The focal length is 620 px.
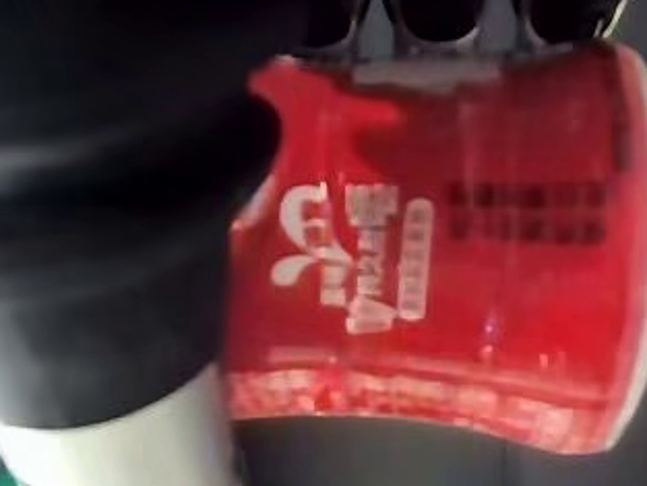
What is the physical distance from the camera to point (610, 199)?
8.5cm

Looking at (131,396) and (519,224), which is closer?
(131,396)

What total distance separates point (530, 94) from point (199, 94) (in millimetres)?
54

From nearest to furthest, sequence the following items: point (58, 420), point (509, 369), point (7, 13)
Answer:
point (7, 13) < point (58, 420) < point (509, 369)

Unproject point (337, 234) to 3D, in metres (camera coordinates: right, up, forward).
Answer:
(0.002, 0.001, 0.090)

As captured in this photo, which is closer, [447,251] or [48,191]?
[48,191]

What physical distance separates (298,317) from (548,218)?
37 mm

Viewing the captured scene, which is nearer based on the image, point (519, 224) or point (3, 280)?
point (3, 280)

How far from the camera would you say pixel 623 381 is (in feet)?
0.28

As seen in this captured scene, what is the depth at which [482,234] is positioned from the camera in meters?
0.09

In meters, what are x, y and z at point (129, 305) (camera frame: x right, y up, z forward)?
(-0.019, -0.006, 0.061)

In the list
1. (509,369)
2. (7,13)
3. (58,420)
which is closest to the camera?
(7,13)

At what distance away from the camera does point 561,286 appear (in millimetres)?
85

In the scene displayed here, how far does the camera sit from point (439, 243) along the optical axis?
8.9cm

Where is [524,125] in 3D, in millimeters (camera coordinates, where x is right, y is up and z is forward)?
(28, 17, 90)

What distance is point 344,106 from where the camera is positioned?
94 mm

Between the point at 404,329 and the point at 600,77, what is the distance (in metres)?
0.04

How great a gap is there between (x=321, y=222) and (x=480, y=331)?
0.089 feet

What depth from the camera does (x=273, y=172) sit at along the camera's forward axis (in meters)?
0.09

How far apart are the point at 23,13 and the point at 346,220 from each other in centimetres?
5.1

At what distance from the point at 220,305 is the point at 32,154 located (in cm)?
2.7

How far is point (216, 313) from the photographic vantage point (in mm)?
70

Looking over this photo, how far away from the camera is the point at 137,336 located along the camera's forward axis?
0.208 feet
